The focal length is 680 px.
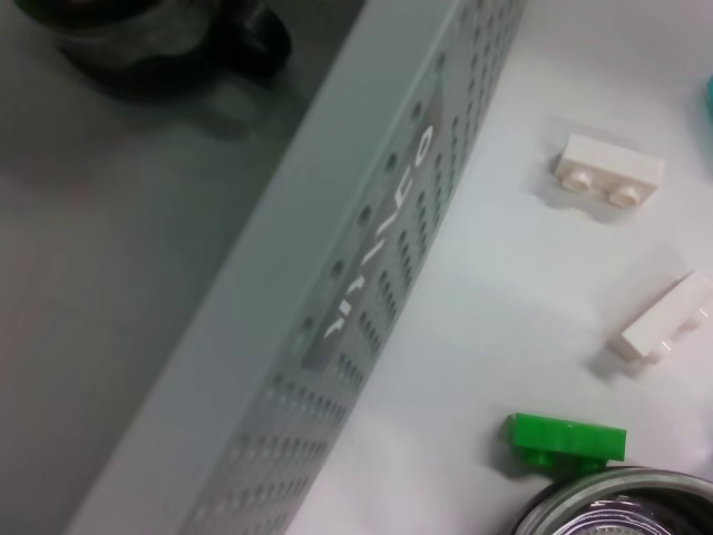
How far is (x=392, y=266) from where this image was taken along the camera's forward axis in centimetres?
15.9

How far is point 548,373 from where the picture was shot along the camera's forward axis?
221mm

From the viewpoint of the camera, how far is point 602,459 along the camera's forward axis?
20.2 centimetres

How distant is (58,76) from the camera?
0.268m

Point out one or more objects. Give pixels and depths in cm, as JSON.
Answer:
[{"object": "green block", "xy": [567, 438], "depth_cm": 20.1}]

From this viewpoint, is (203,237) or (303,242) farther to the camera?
(203,237)

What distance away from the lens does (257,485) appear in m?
0.133

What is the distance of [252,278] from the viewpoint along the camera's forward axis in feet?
0.237

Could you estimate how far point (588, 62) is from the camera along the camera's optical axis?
0.812ft

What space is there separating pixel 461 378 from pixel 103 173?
0.151m

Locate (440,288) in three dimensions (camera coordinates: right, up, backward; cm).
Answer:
(3.1, -0.6, -23.2)

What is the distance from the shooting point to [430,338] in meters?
0.228

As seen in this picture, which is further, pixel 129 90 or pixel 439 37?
pixel 129 90

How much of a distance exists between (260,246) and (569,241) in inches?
7.09

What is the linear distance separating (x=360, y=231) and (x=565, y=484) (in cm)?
12.6

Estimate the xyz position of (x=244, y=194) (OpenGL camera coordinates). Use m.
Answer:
(-0.038, 0.028, -0.246)
